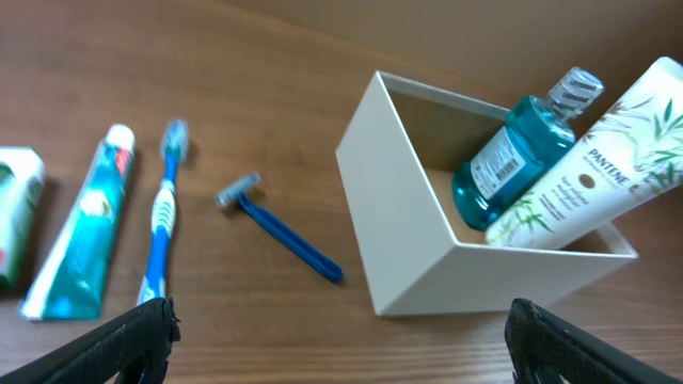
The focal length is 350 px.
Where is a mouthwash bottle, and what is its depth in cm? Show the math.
Position in the image: (531, 142)
Endpoints: (462, 216), (590, 74)
Apparent size = √((590 − 462)² + (216 − 74)²) = 191 px
Physical size ≈ 17.6 cm
Depth = focal length × physical size ÷ apparent size = 350 × 17.6 ÷ 191 = 32.3 cm
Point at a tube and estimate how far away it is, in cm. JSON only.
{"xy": [620, 169], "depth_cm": 24.2}
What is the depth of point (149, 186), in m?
0.265
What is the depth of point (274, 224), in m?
0.278
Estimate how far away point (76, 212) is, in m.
0.214
